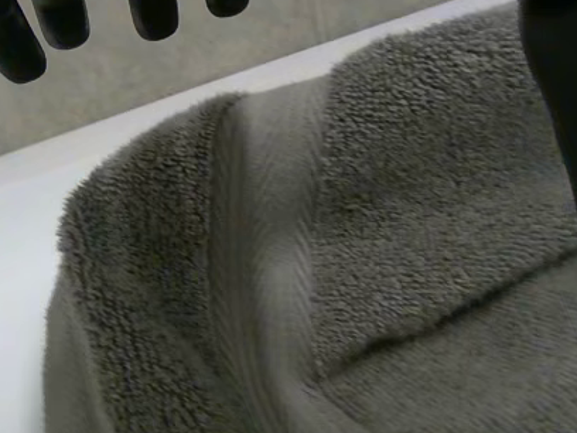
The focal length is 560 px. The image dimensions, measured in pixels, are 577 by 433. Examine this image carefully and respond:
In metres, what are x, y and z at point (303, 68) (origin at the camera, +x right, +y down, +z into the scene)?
(0.017, -0.181, 0.687)

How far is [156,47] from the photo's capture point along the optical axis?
70.3cm

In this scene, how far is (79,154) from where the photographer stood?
0.595m

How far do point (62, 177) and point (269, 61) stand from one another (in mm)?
343

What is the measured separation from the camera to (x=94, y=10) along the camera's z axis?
0.662 meters

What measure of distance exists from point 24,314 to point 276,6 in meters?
0.547

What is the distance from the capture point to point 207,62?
734 millimetres

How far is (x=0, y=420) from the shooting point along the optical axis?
0.271 meters

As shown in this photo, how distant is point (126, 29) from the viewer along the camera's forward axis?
0.683m

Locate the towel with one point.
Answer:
[357,309]

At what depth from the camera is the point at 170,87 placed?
28.63 inches

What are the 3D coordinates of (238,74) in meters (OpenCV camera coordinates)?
(-0.068, -0.190, 0.744)

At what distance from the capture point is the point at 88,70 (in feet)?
2.242
